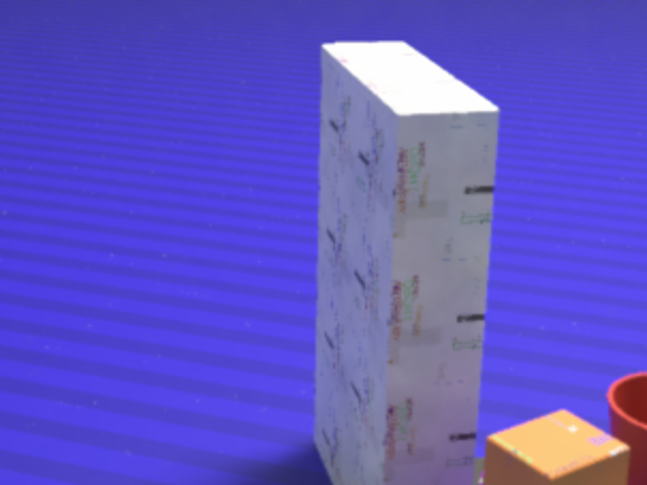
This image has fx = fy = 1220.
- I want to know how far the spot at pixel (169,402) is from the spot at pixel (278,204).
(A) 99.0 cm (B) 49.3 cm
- B
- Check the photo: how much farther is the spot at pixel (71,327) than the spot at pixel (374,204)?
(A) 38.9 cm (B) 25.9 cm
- A
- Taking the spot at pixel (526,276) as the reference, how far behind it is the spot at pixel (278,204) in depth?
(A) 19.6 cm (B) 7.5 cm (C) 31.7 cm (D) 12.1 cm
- A
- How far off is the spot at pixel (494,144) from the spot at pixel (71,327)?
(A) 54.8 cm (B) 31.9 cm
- A
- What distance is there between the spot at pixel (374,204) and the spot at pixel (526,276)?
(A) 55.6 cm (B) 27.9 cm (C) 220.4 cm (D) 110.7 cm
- A
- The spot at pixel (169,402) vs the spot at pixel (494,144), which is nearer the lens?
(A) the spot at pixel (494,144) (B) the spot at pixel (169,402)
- A
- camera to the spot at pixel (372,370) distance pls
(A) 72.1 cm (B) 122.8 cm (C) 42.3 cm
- A
